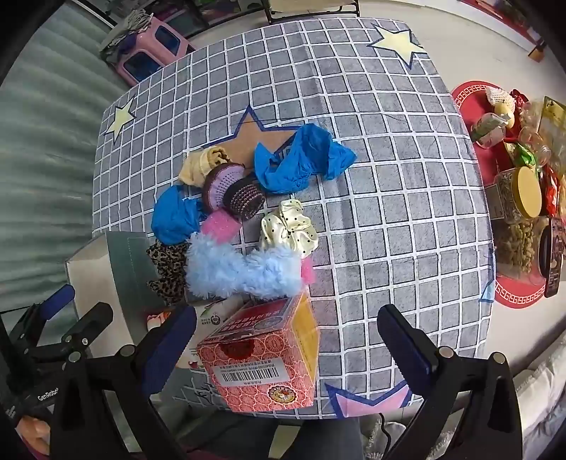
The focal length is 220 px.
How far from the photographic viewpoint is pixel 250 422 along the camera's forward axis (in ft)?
0.953

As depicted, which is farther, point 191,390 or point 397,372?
point 191,390

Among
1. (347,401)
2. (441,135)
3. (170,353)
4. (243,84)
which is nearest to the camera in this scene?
(170,353)

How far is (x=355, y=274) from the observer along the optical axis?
271 mm

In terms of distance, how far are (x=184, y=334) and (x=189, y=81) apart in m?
0.443

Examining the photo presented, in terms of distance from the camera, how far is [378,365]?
0.858 feet

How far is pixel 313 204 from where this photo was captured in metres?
0.281

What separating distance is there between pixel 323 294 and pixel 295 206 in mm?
119

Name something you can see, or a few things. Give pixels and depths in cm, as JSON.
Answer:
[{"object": "polka-dot scrunchie", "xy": [290, 226], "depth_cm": 24.0}, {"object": "red carton", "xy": [265, 357], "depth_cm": 14.0}, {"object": "fluffy blue scrunchie", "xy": [241, 269], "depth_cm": 22.4}]

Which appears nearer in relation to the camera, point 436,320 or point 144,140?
point 436,320

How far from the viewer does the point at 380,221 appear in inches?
10.42

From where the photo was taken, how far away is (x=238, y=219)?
297 millimetres

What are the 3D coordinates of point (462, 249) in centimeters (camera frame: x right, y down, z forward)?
(25.6, 1.2, 23.9)

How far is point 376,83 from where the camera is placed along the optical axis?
25.5cm

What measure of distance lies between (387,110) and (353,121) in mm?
61

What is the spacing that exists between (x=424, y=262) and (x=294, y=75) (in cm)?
34.6

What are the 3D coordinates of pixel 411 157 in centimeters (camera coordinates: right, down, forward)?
(17.7, -11.7, 25.1)

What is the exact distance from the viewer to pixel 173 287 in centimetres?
27.3
